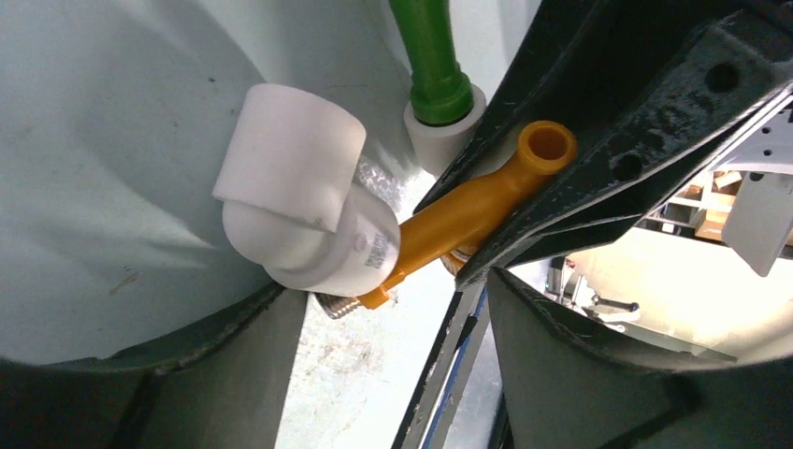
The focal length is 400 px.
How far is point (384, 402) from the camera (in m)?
0.255
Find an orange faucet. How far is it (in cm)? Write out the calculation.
Location: (447, 231)
Edges: (360, 301), (572, 134)
Span in pixels = sqrt((572 - 360)^2 + (301 - 134)^2) = 270 px
Physical span ≈ 9.8 cm
Depth = focal length * physical span / span in pixels = 400 * 9.8 / 270 = 14.5 cm
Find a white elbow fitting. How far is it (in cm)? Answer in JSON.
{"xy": [309, 224], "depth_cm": 10.3}
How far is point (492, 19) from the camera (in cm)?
25.6
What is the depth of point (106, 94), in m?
0.083
